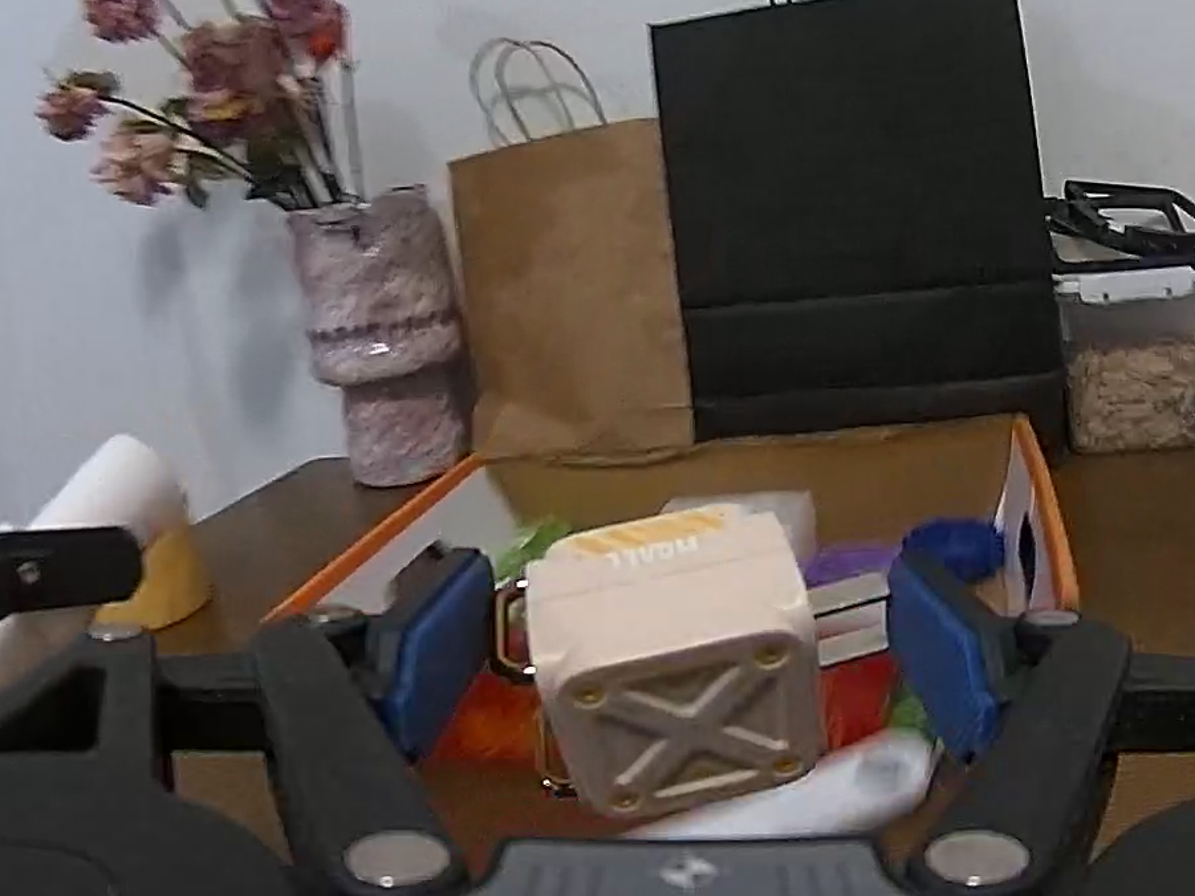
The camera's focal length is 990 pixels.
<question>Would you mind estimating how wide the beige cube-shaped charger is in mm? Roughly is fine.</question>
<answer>37 mm</answer>
